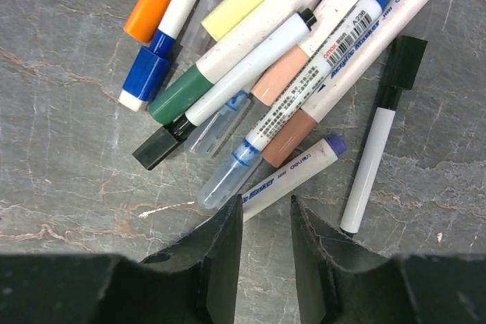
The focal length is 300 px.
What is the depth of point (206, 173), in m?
0.164
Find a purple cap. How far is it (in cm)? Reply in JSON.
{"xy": [335, 142], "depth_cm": 15.3}
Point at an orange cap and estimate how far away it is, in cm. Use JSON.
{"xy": [147, 14], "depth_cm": 13.8}
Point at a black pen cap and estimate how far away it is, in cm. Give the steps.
Location: (407, 50)
Endpoints: (389, 108), (411, 37)
Size in pixels = √((411 - 389)² + (108 - 37)²) = 74 px
Actual size ≈ 3.3 cm
Depth = focal length · actual size / size in pixels = 300 · 3.3 / 74 = 13.4 cm
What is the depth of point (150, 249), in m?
0.175
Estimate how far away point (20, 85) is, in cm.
15.5
